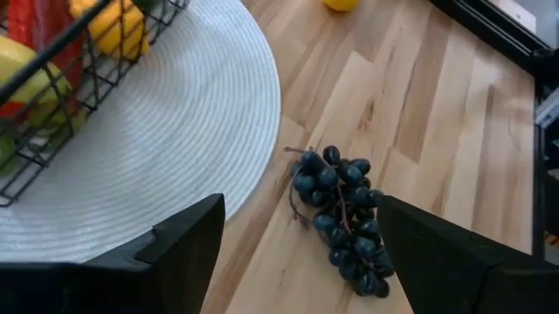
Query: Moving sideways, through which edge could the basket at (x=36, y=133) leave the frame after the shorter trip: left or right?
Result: left
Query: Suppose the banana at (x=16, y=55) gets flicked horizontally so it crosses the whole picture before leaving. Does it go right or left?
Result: right
